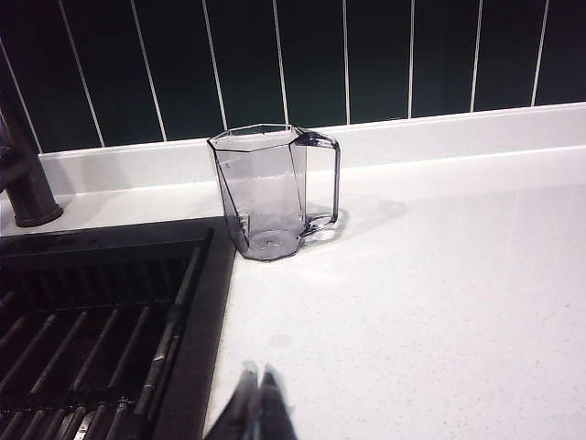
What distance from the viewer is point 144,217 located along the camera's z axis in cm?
45.7

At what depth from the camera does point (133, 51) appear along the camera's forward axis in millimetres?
474

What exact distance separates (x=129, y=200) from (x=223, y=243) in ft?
0.63

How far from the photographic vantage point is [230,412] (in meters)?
0.22

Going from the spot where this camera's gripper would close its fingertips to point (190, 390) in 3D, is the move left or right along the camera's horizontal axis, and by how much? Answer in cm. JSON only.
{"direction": "left", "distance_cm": 5.2}

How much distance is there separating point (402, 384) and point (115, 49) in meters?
0.46

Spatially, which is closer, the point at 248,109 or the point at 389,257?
the point at 389,257

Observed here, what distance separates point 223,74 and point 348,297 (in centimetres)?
31.8

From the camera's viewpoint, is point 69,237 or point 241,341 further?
point 69,237

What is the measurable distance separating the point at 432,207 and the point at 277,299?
20.2 cm

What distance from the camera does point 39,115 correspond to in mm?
501

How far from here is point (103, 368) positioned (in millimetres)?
359

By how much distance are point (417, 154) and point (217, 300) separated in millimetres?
339

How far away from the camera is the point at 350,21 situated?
468mm

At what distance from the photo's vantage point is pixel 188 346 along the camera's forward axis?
266 millimetres

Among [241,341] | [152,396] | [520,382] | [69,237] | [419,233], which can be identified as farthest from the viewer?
[69,237]

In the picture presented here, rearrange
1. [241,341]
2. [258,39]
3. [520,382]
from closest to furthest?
[520,382], [241,341], [258,39]

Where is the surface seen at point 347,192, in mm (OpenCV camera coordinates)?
(56, -30, 476)

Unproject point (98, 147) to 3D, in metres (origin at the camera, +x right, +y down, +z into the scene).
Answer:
(-0.249, -0.089, 0.522)

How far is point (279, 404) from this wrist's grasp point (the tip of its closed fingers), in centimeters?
14.5

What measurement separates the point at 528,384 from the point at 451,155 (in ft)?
1.19

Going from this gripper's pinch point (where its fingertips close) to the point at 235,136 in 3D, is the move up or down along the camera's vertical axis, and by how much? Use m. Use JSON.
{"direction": "up", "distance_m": 0.107}

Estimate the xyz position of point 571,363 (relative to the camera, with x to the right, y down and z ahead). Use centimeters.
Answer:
(15.1, 8.0, 23.1)

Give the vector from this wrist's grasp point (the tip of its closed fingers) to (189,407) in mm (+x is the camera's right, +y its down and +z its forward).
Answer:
(-50, 64, 130)

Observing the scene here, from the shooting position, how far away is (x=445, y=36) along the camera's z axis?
47.9 cm

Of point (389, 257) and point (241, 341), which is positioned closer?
point (241, 341)

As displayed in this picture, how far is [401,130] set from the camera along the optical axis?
1.693 feet
